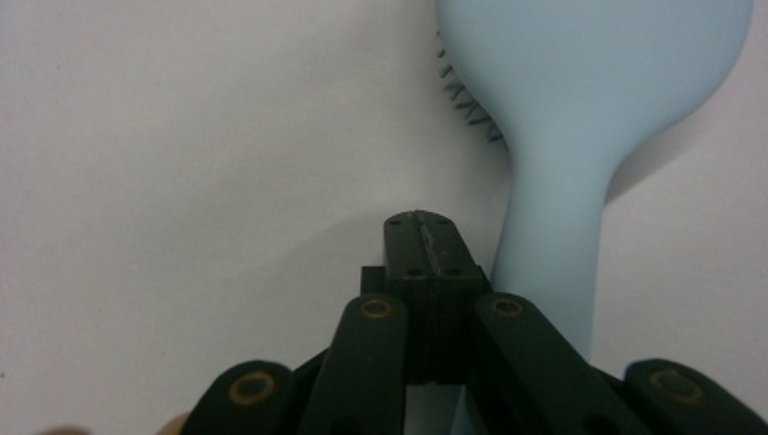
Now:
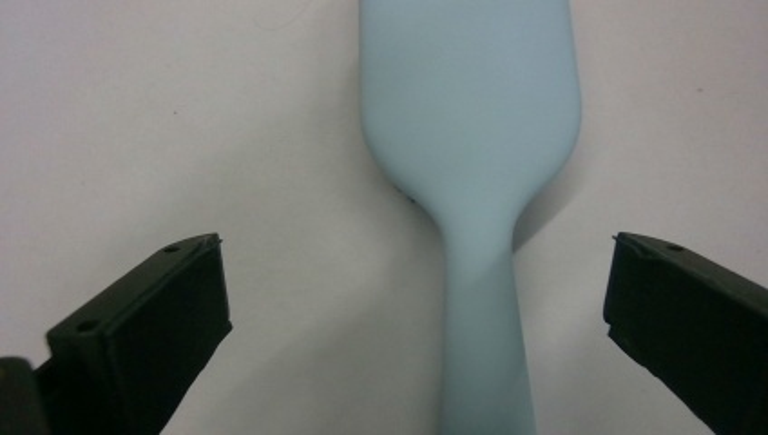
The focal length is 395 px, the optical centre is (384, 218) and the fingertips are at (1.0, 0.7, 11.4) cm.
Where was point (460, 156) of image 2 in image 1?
[567, 72]
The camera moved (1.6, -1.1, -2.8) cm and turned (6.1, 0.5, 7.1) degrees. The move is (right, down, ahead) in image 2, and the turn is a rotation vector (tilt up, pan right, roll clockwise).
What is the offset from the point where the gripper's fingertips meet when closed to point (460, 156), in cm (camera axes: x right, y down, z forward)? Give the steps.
In image 1: (567, 72)
Lens distortion: small
Corrected for the turn = (567, 72) rotated by (-6.1, -0.5, -7.1) degrees = (540, 98)
Disparity in x = 540 - 460 = 80 px
Pixels from centre = 540 - 384 = 156 px
Depth = (focal length · move right - pixels from centre · move ahead) / disparity = (395 · 1.6 - 156 · (-2.8)) / 80 = (632 - (-436.8)) / 80 = 1068.8 / 80 = 13.4 cm
Right of the camera = (x - centre x) · depth / focal length = (460 - 384) · 13.4 / 395 = 2.6 cm
Down from the camera = (y - centre y) · depth / focal length = (156 - 218) · 13.4 / 395 = -2.1 cm
From the fingertips = (right, down, depth) - fingertips = (2.6, -2.1, 13.4) - (1.0, 0.7, 11.4) = (1.6, -2.8, 2.0) cm
Between the fingers? no
